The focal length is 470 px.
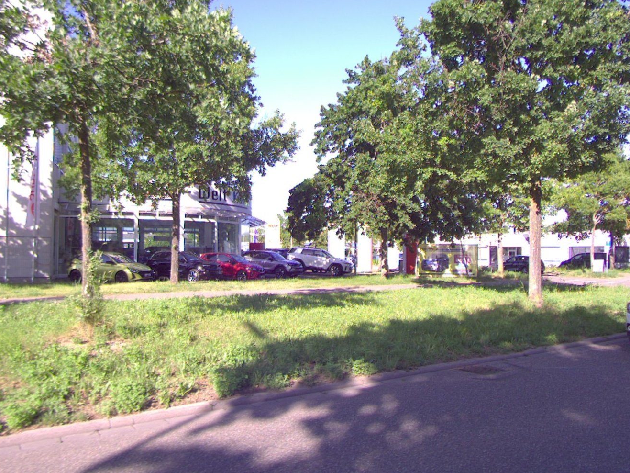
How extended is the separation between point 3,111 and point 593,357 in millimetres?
9292

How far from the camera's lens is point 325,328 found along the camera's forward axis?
891 centimetres

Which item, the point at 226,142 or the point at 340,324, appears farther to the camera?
the point at 226,142

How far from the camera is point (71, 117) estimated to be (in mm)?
6484

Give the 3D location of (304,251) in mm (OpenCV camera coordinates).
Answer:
(-767, 1005, 32592)

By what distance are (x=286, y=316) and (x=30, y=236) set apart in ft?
56.3

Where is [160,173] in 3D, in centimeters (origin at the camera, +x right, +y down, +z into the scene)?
(-536, -210, 1594)

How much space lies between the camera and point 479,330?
862 centimetres

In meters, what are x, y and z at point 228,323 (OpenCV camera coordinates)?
(-1.68, 1.61, 8.98)

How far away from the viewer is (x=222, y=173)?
1824 cm

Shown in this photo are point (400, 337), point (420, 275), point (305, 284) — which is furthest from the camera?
point (420, 275)

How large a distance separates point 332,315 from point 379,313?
4.68 feet

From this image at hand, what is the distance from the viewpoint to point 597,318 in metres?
10.6

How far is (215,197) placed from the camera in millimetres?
28333

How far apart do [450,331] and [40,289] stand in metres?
13.7

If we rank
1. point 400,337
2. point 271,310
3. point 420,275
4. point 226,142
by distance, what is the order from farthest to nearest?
1. point 420,275
2. point 226,142
3. point 271,310
4. point 400,337

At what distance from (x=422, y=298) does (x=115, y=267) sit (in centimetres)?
1372

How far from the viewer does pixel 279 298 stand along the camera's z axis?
1341 cm

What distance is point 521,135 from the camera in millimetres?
12491

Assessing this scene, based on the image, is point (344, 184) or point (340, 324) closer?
point (340, 324)

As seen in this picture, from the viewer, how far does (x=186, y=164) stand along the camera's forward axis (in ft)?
52.6

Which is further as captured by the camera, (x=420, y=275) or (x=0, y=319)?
(x=420, y=275)

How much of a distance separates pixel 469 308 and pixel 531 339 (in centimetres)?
411
